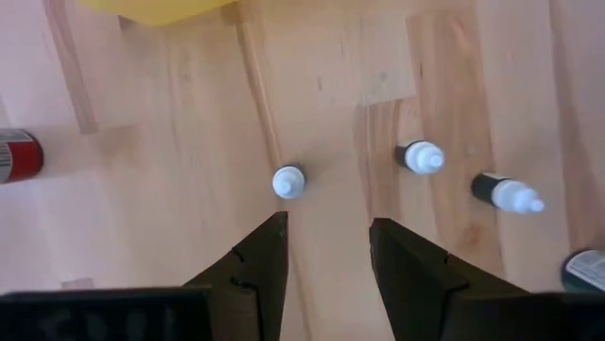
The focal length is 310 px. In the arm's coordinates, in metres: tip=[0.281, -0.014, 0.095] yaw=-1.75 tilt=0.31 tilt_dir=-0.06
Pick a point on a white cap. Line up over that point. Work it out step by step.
White cap: pixel (288, 179)
Spot straight below the gripper: (326, 196)
Offset right in the picture ≈ -0.021 m
Offset up in the picture ≈ 0.014 m
Picture right, in the arm's axes = (cos(yaw), sin(yaw)) = (cos(-1.75), sin(-1.75)) = (-0.178, -0.984)
Picture up, in the arm's axes = (-sin(yaw), cos(yaw)) = (0.984, -0.178)
Move = offset right · picture right + offset up · picture up = -0.021 · (-0.178, -0.984) + 0.014 · (0.984, -0.178) = (0.018, 0.018) m
Goal = tip + move = (0.281, -0.014) + (0.018, 0.018) = (0.299, 0.004) m
Length of the move = √(0.018² + 0.018²) = 0.025 m
Lined up to begin with (within 0.02 m)? 0.025 ≥ 0.02, so no
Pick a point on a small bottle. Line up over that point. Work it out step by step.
Small bottle: pixel (501, 190)
Spot straight below the gripper: (326, 196)
Offset right in the picture ≈ 0.098 m
Offset up in the picture ≈ 0.007 m
Picture right, in the arm's axes = (cos(yaw), sin(yaw)) = (cos(-1.75), sin(-1.75)) = (-0.178, -0.984)
Picture up, in the arm's axes = (-sin(yaw), cos(yaw)) = (0.984, -0.178)
Move = offset right · picture right + offset up · picture up = 0.098 · (-0.178, -0.984) + 0.007 · (0.984, -0.178) = (-0.011, -0.098) m
Goal = tip + move = (0.281, -0.014) + (-0.011, -0.098) = (0.270, -0.112) m
Length of the move = √((-0.011)² + (-0.098)²) = 0.099 m
Lined up to begin with (within 0.02 m)? 0.099 ≥ 0.02, so no
